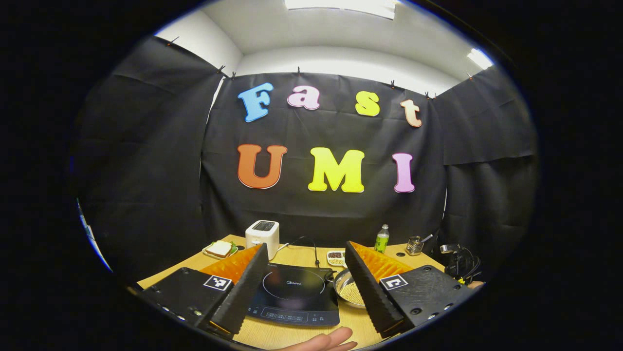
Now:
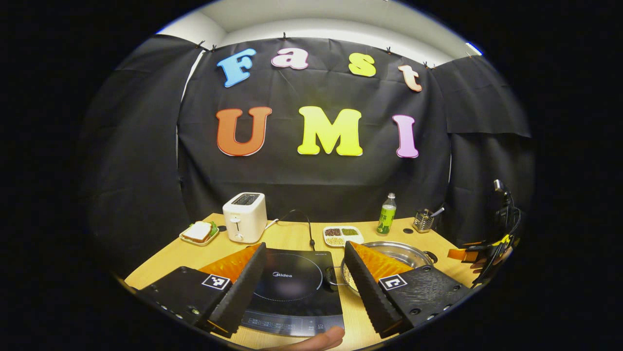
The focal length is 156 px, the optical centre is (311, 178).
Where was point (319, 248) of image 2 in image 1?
[323, 266]
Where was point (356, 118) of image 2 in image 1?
[359, 158]
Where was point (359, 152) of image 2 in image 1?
[361, 189]
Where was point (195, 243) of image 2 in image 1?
[217, 258]
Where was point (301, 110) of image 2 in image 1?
[312, 151]
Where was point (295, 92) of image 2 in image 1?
[307, 133]
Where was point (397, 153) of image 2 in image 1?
[394, 189]
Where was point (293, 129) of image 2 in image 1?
[305, 167]
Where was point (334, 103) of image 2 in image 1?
[341, 143]
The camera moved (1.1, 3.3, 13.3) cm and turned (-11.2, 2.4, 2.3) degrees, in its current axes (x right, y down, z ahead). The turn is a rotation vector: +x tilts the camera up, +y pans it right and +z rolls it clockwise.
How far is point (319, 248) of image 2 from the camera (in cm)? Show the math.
Same point in image 1: (323, 266)
Lens distortion: too large to triangulate
Estimated depth: about 47.1 cm
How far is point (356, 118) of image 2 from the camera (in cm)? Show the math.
Same point in image 1: (359, 158)
Lens distortion: too large to triangulate
Estimated depth: about 74.6 cm
